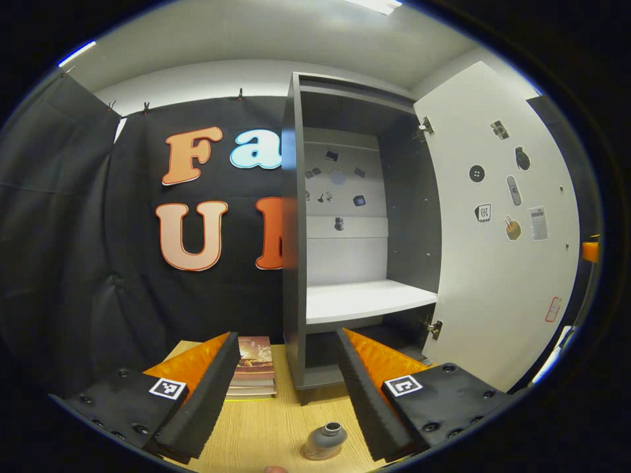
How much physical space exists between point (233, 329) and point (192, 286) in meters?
0.27

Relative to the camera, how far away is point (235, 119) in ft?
2.60

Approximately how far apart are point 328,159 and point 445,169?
39.8 centimetres

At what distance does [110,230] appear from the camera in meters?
0.57

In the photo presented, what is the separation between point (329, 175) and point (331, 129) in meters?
0.21

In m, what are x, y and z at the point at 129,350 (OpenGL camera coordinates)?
(-0.773, -0.572, -0.502)

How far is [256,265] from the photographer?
77.3 centimetres

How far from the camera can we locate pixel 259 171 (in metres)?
0.80

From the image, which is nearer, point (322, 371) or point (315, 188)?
point (322, 371)

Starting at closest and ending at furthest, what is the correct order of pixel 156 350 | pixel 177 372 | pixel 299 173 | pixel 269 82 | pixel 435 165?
pixel 177 372
pixel 299 173
pixel 435 165
pixel 156 350
pixel 269 82

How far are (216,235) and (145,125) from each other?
80.0 centimetres

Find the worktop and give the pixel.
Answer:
(264, 430)

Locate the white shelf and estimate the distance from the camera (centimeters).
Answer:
(367, 301), 46.0 centimeters

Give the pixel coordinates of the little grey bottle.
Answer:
(324, 441)

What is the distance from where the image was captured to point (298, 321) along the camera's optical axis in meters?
0.35

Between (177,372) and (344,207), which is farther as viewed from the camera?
(344,207)

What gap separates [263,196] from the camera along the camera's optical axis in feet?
2.60

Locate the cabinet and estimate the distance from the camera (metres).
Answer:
(354, 262), 0.686 metres

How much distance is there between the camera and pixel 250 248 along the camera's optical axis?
0.77m

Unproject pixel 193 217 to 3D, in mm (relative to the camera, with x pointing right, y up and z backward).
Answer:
(-472, 87, -719)

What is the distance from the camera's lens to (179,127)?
2.350 feet
